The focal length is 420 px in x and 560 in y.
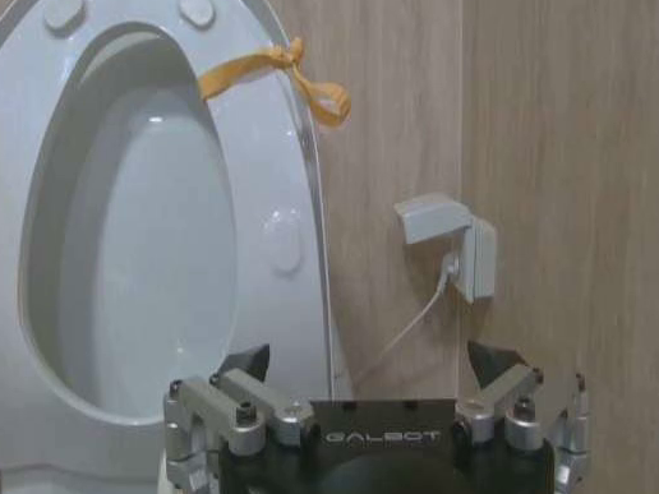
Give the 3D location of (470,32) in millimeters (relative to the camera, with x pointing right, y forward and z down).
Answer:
(258, 729, -295)

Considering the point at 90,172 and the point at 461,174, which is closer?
the point at 90,172

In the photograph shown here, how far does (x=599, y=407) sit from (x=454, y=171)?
40.4cm

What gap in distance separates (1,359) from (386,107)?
1.964ft

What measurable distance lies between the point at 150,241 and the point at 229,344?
0.147 metres

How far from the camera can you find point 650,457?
376 mm

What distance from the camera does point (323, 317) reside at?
0.408 m

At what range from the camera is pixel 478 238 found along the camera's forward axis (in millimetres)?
662

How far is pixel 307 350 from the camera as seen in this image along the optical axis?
0.410 m

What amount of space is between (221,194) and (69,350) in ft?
0.629

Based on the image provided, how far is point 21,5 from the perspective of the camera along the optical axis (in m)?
0.455

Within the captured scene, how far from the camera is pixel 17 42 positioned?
16.58 inches

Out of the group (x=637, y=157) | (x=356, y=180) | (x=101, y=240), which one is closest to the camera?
(x=637, y=157)

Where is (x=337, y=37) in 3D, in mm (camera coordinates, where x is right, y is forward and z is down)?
(15, 735, -284)

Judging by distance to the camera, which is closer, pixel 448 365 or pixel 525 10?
pixel 525 10

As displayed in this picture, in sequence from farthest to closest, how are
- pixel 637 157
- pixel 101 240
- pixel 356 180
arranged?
pixel 356 180, pixel 101 240, pixel 637 157

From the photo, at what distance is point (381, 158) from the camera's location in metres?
0.749

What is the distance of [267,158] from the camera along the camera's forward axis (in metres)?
0.411

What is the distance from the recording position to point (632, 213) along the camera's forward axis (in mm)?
385

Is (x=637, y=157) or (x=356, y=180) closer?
(x=637, y=157)

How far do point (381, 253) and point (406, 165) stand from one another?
0.131m

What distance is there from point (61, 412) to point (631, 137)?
582 millimetres

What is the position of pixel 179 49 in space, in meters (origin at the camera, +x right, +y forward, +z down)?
(-0.160, 0.444, -0.159)
